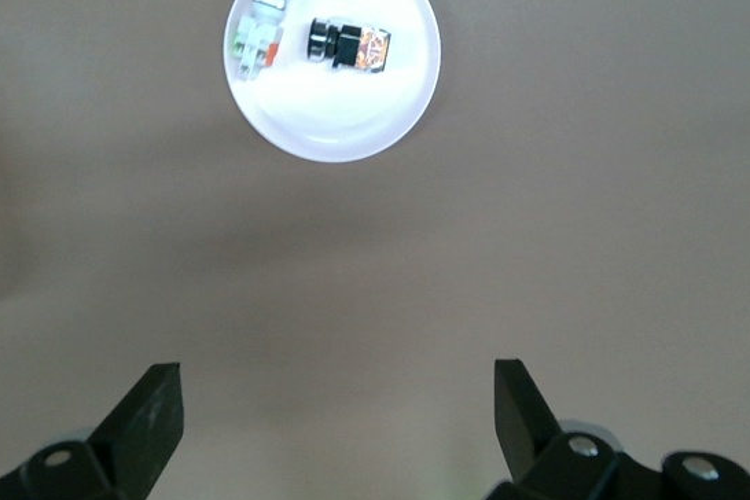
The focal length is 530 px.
In this photo, is the gripper on the left or the right side of the pink plate near (331, 128)? Return JSON.
Answer:
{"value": "right"}
in the photo, which way should the gripper shift sideways to get in line with the component? Return JSON.
Answer:
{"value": "left"}
If the robot picked up the component and carried it over to the pink plate near (331, 128), would it move up or down in the image? Return JSON.
Answer:
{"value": "down"}
